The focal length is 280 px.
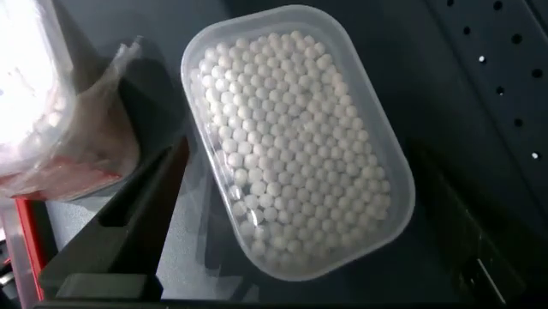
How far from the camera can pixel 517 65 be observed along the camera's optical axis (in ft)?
0.584

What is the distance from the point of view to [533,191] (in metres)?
0.194

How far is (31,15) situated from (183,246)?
0.123 m

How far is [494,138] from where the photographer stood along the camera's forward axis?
0.202 meters

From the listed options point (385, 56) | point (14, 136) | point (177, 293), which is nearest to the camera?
point (14, 136)

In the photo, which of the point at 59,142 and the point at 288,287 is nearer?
the point at 59,142

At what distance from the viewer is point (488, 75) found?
19.4 centimetres

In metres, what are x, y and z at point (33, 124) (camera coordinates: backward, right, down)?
(-0.093, -0.080, -0.010)

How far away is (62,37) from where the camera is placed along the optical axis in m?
0.104

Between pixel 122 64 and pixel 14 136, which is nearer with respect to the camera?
pixel 14 136

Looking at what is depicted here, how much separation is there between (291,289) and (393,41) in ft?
0.621

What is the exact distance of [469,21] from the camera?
193 mm

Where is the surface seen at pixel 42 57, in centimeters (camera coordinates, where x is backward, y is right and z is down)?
(-9.7, -8.1, -3.4)

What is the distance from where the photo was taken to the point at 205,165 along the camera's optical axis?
172 mm

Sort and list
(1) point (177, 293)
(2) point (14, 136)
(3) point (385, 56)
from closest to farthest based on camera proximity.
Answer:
(2) point (14, 136), (1) point (177, 293), (3) point (385, 56)

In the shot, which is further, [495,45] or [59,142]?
[495,45]

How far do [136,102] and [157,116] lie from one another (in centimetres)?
1.8

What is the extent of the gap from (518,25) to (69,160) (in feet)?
0.823

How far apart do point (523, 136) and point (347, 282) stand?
0.154m

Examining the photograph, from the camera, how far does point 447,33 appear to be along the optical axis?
20.9 cm

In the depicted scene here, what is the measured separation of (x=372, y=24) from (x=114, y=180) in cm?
21.0

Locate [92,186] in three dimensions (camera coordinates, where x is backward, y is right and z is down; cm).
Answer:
(-14.9, -9.7, 1.8)

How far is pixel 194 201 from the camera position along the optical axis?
0.547 feet
